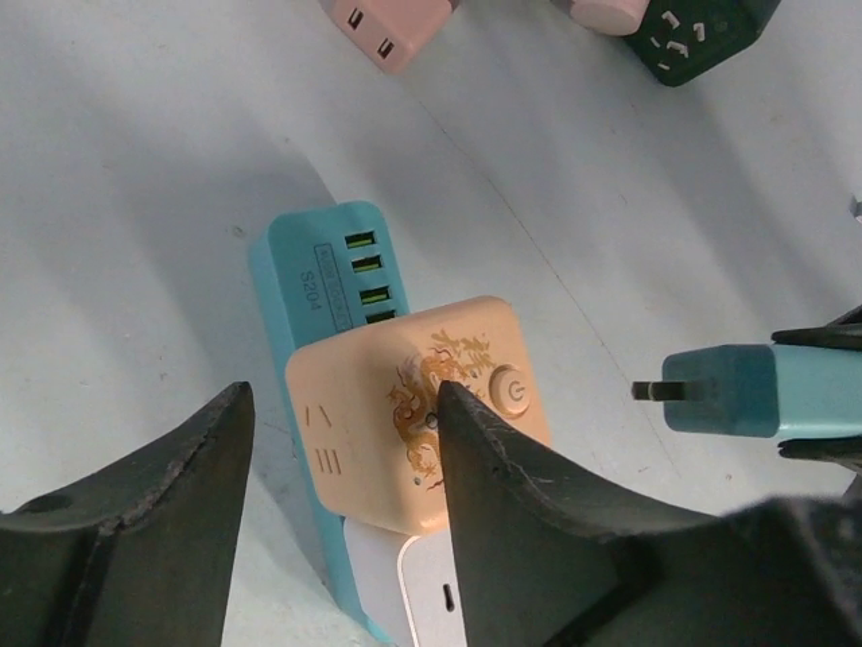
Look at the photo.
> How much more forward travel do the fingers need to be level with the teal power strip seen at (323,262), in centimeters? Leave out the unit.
7.0
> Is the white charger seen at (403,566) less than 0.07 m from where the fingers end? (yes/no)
Yes
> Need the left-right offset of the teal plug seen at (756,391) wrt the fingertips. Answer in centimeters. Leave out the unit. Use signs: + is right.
11.5
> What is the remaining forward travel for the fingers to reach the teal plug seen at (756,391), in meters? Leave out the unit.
0.006
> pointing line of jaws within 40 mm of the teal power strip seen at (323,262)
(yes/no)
Yes
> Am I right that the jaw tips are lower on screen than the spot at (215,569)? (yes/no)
No
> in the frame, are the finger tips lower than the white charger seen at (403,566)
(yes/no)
No
